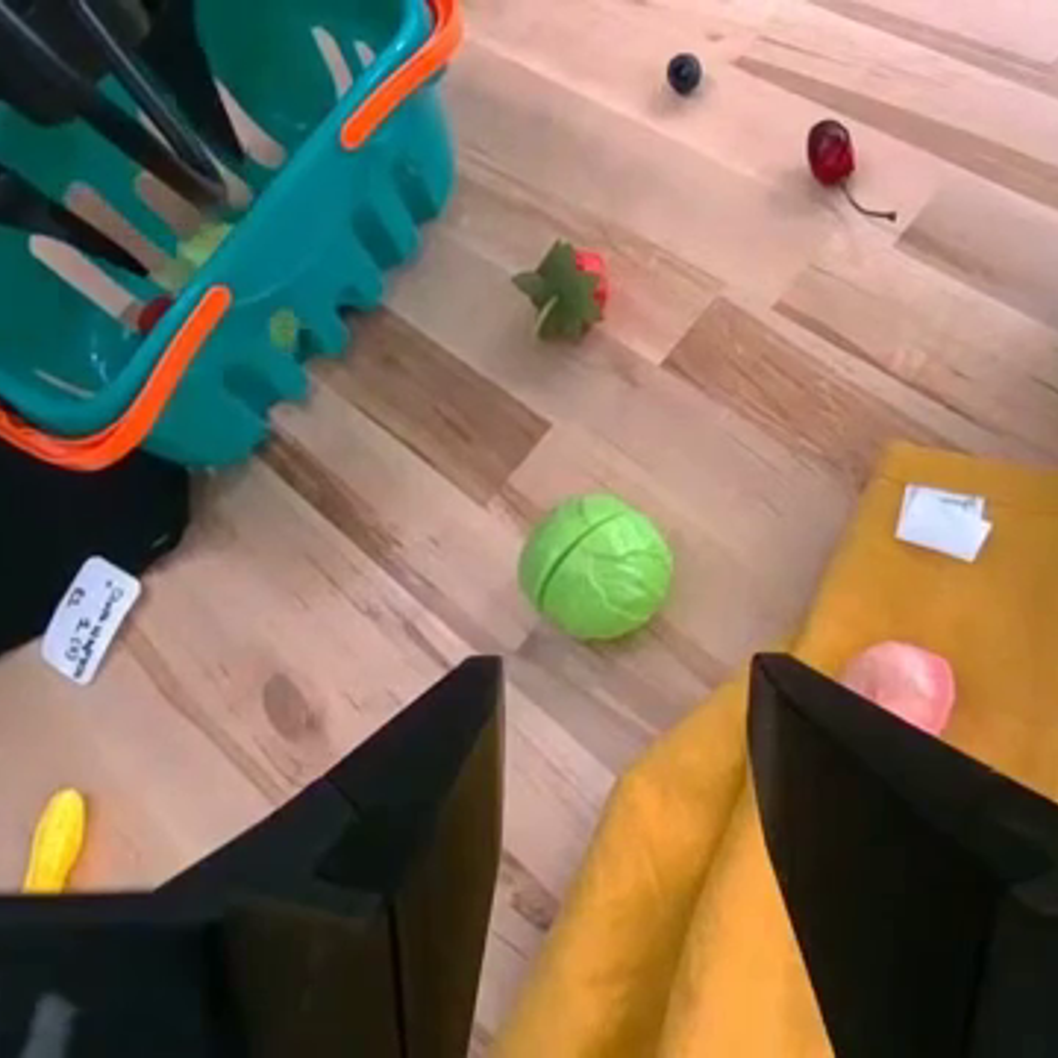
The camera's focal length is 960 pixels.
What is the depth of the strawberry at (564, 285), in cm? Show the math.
Actual size ~ 3.5 cm
Edge pixels: (548, 251), (587, 333)
Apparent size = sqrt((587 - 548)**2 + (333 - 251)**2) = 91 px
Distance = focal length * actual size / apparent size = 960 * 3.5 / 91 = 36.9 cm
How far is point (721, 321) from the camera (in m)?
0.380
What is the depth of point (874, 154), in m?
0.387
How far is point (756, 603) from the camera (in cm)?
33.8
